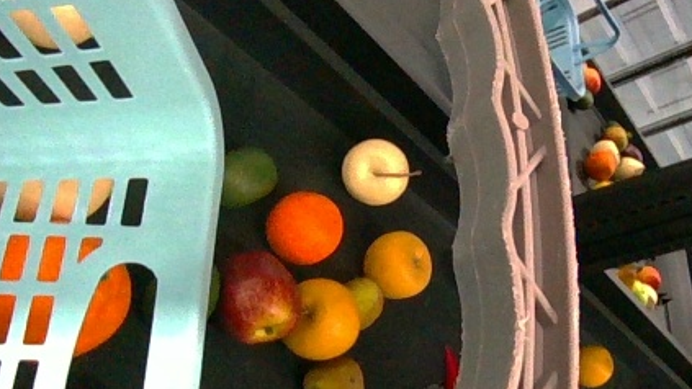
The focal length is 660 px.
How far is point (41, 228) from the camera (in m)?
0.278
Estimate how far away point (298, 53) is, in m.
0.743
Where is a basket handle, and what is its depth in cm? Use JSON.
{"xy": [493, 185], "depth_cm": 8.3}
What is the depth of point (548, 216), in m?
0.086
